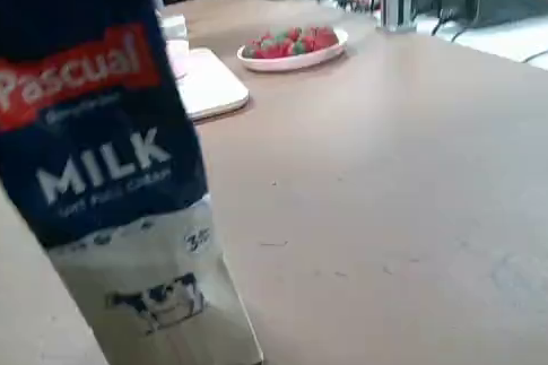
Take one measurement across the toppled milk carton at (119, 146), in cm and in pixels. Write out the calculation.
True size ≈ 6.8 cm
Edge pixels: (16, 207), (183, 109)
Size in pixels = √((183 - 16)² + (207 - 109)²) = 194 px
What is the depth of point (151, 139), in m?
0.154
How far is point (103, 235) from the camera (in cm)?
16.3
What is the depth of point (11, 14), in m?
0.127
